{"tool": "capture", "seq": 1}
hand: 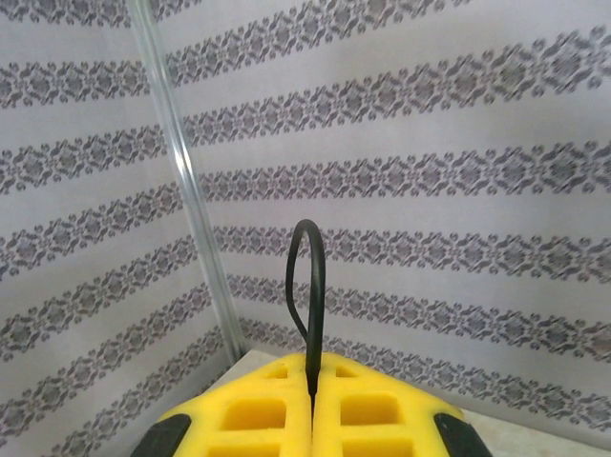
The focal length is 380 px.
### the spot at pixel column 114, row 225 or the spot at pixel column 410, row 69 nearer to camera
the spot at pixel column 410, row 69

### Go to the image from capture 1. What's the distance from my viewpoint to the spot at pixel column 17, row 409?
about 65.0 cm

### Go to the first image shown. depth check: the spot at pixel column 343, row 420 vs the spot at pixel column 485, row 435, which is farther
the spot at pixel column 485, row 435

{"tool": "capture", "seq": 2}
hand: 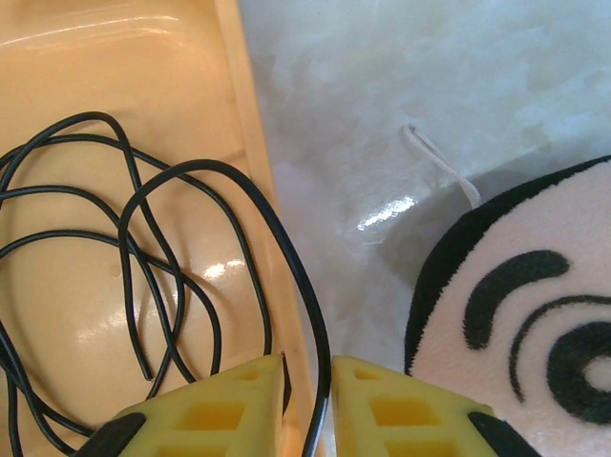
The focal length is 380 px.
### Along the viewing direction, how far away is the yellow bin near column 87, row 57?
about 15.7 cm

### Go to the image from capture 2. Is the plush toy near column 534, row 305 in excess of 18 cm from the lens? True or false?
false

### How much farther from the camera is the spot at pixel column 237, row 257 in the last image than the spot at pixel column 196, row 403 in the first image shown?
9.6 cm

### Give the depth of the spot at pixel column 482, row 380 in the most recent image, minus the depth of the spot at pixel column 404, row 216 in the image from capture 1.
-56.8 cm

